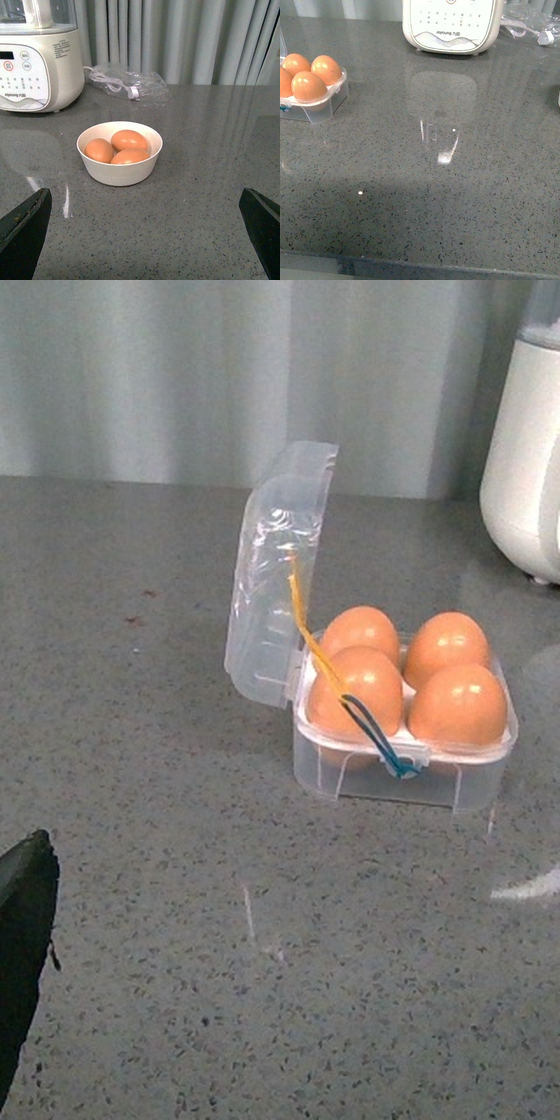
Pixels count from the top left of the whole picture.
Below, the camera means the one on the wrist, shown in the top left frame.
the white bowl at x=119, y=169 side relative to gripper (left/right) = left
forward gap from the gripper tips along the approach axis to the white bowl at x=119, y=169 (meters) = 0.153
